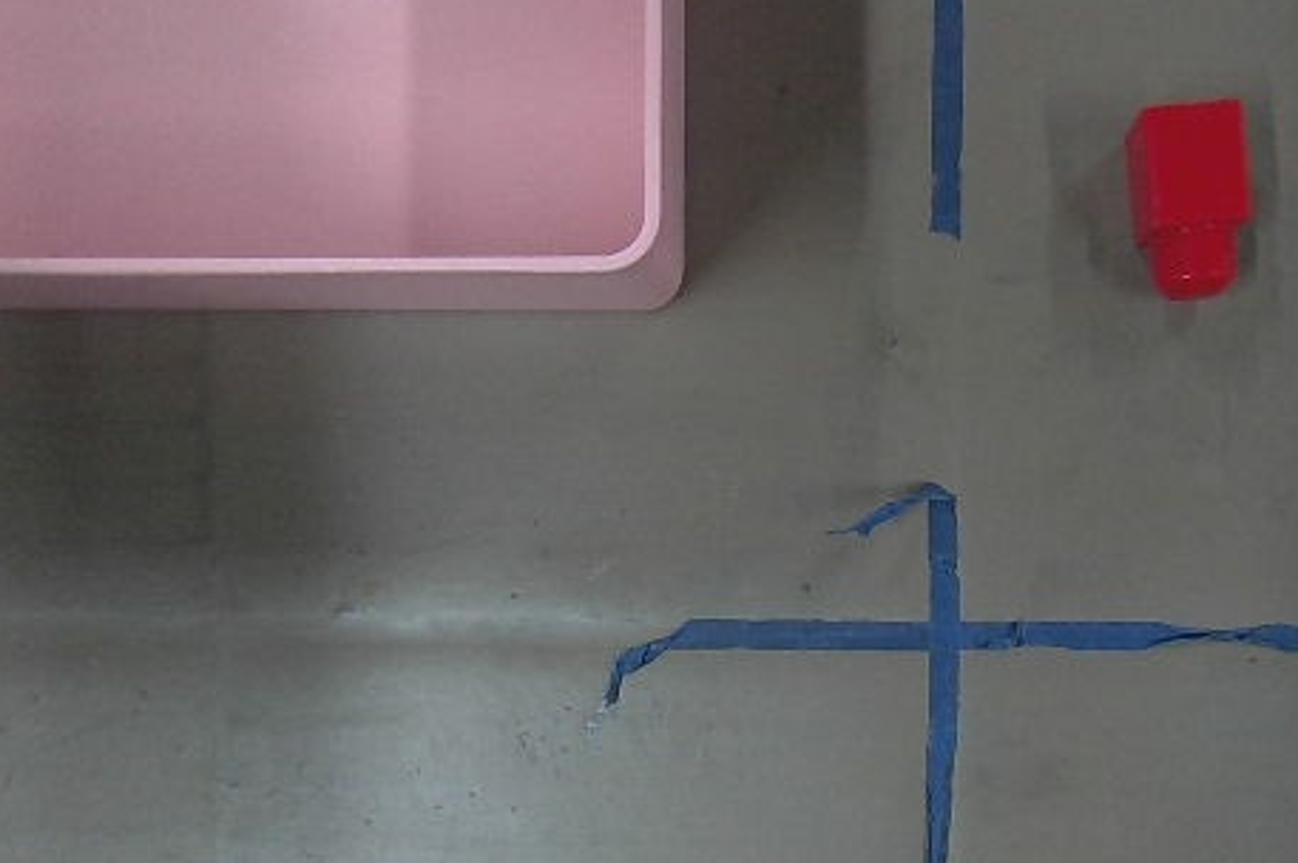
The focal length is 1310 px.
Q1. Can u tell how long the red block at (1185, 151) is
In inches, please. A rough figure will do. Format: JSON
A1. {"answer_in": 2}

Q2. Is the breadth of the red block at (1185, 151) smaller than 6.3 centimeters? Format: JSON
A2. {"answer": true}

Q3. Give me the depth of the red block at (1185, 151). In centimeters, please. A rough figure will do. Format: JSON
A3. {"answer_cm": 41}

